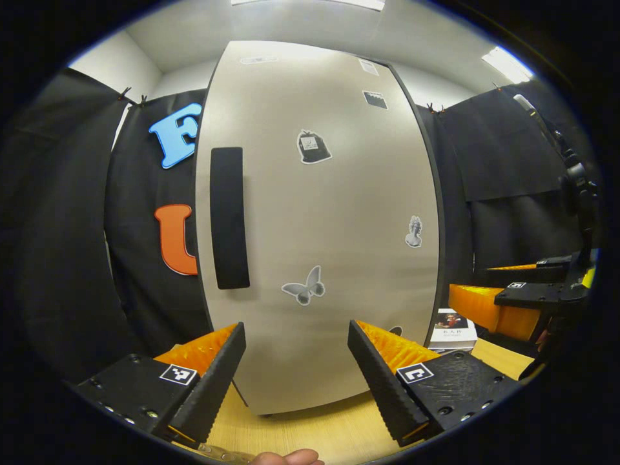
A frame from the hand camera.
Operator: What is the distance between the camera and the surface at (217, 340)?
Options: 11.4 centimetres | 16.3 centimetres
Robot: 11.4 centimetres
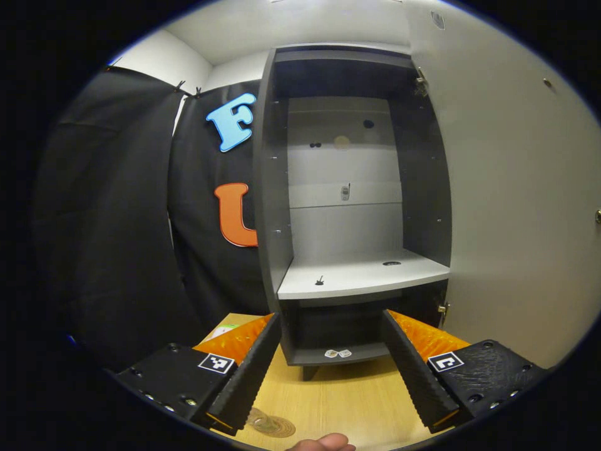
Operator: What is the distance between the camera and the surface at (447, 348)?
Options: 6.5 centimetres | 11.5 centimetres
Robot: 6.5 centimetres
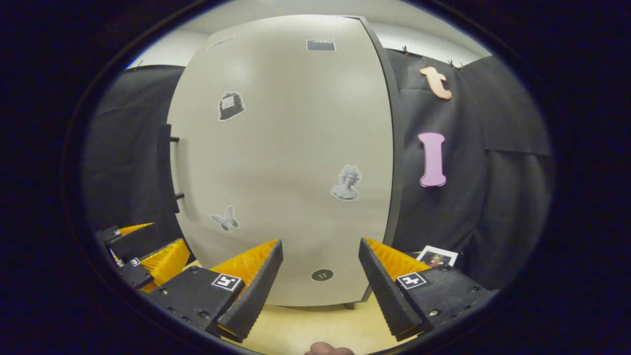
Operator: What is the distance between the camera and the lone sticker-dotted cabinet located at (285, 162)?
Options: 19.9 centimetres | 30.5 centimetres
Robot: 19.9 centimetres
